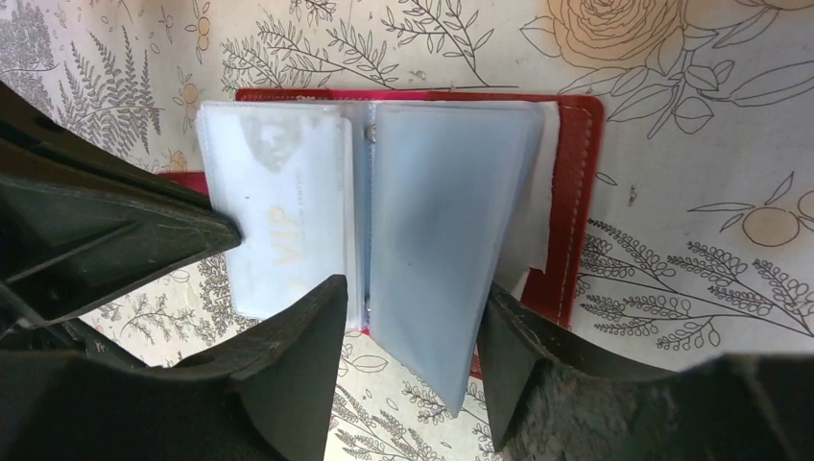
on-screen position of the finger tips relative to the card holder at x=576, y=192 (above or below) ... below
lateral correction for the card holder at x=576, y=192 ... right
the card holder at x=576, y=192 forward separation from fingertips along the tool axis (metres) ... 0.014
